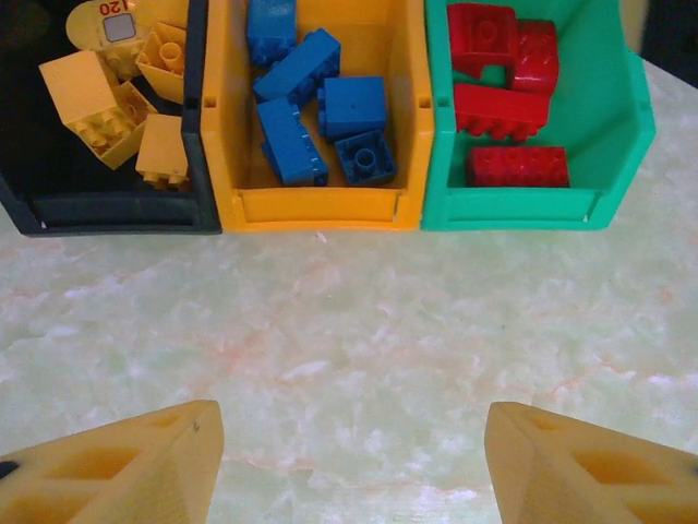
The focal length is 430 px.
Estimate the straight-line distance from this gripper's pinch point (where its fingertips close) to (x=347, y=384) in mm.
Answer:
187

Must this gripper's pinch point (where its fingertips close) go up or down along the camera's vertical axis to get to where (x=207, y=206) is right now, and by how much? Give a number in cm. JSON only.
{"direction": "up", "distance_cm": 6.1}

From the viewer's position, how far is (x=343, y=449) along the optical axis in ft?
0.879

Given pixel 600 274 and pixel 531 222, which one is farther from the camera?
pixel 600 274

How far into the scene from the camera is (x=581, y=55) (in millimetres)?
278

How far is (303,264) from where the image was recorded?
0.948 feet

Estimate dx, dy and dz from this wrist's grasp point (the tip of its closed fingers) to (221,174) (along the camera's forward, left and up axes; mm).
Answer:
(139, 71, 78)

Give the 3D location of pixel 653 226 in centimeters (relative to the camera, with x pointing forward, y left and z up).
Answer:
(30.3, -21.8, 2.5)

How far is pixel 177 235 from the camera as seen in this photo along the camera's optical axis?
0.289 m

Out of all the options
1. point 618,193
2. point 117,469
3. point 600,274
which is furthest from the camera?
point 600,274

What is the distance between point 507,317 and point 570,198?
0.281 feet

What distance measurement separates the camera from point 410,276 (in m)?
0.290

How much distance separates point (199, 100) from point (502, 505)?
0.220 metres

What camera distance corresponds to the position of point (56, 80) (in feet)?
0.799

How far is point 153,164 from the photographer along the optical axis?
0.857ft

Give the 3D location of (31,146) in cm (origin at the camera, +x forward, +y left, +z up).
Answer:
(25.2, 18.9, 6.8)

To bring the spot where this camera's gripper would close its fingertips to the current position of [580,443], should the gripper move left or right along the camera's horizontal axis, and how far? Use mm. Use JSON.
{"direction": "right", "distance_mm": 37}

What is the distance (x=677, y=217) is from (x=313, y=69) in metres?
0.277

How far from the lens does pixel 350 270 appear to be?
0.289m

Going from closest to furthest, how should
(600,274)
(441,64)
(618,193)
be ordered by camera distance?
(441,64)
(618,193)
(600,274)

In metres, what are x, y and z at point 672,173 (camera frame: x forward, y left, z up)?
(0.312, -0.238, 0.065)

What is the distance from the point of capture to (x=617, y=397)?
0.280m

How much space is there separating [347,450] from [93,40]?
31.0 cm

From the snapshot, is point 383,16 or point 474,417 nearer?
point 474,417

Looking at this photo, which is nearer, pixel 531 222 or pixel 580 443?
pixel 580 443

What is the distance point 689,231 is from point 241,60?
0.331 meters

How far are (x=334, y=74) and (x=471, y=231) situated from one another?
0.150m
